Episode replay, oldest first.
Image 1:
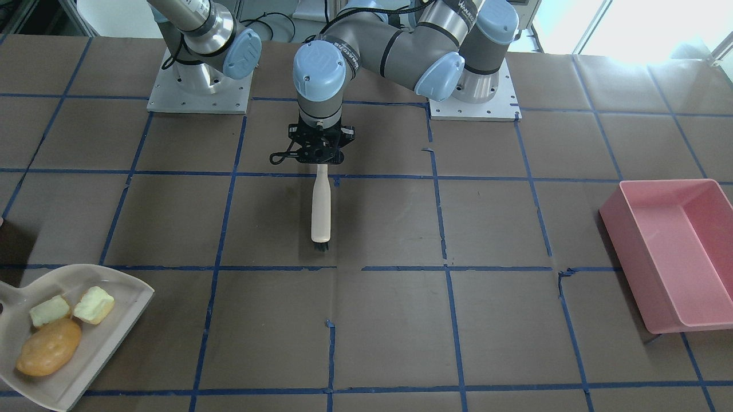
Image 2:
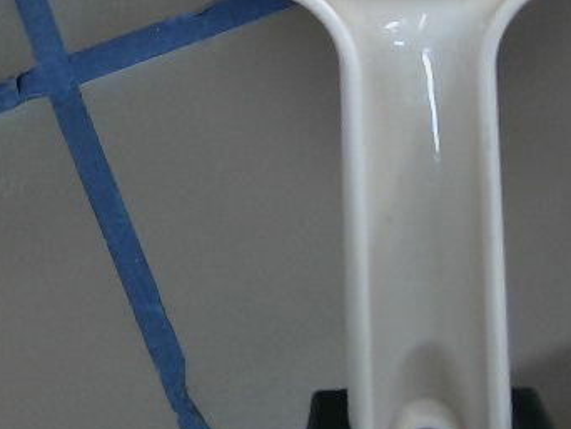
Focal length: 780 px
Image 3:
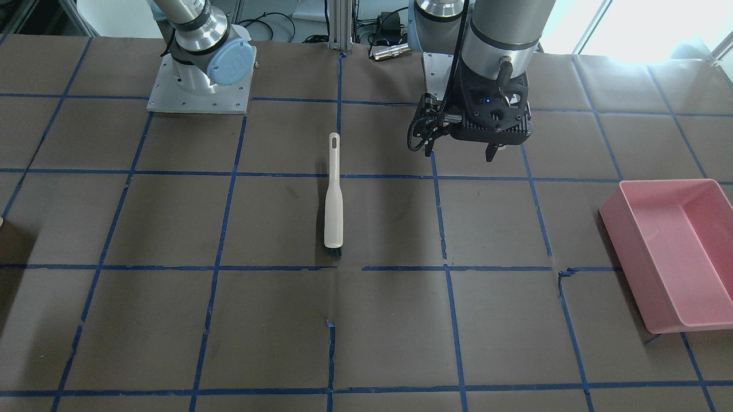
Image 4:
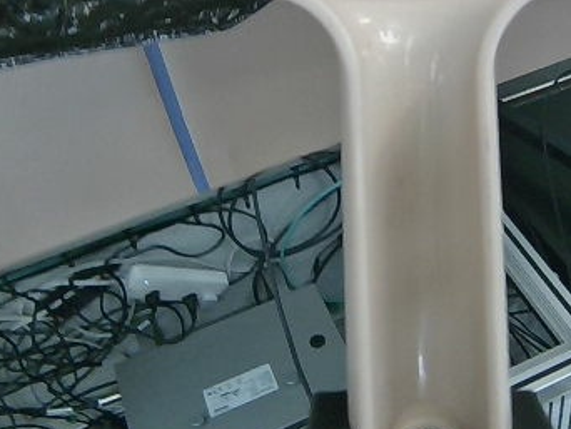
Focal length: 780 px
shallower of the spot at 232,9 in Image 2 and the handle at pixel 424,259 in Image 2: The handle at pixel 424,259 in Image 2
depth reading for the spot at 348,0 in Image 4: 16.3 cm
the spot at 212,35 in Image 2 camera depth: 26.0 cm
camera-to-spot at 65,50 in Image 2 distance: 26.5 cm
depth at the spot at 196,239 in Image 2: 26.7 cm
